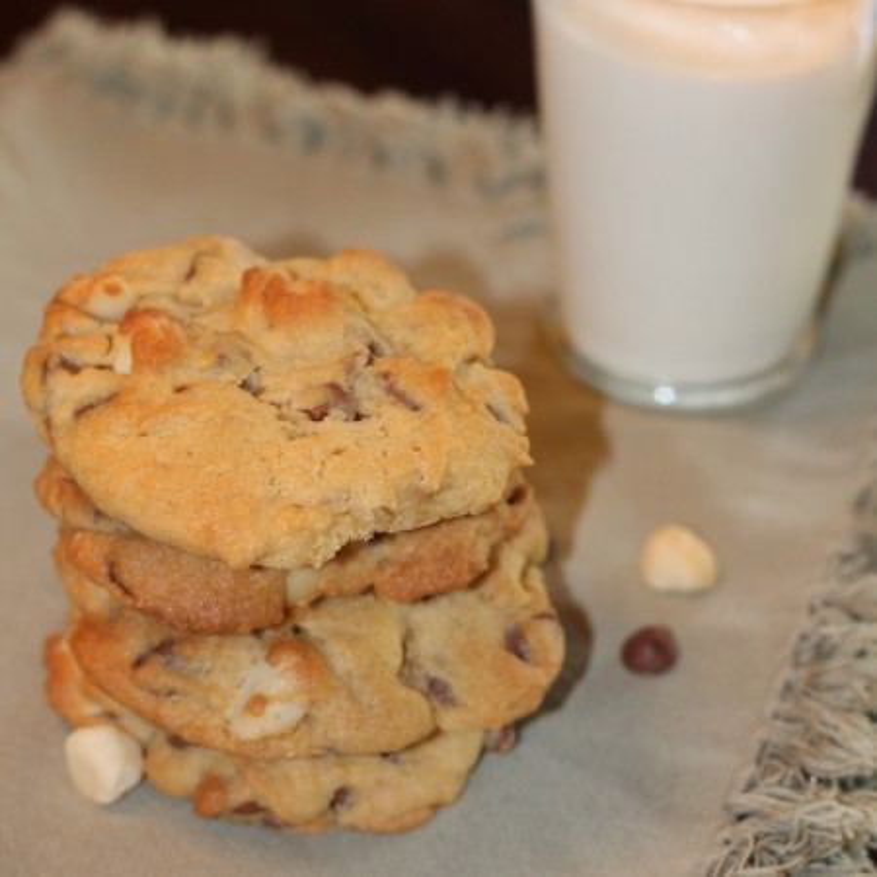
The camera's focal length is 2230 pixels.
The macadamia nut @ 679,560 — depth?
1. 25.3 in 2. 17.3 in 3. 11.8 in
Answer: 2. 17.3 in
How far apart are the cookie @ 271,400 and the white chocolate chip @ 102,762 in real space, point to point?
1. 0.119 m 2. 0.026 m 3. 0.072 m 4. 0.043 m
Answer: 3. 0.072 m
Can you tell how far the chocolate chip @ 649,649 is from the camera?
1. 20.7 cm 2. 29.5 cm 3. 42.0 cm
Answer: 3. 42.0 cm
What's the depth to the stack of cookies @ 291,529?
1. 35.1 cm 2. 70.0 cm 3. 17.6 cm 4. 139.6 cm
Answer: 1. 35.1 cm
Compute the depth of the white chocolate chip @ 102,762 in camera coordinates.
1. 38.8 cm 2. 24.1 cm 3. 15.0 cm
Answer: 1. 38.8 cm
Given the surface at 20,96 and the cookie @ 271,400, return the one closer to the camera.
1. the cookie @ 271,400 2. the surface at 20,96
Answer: 1. the cookie @ 271,400
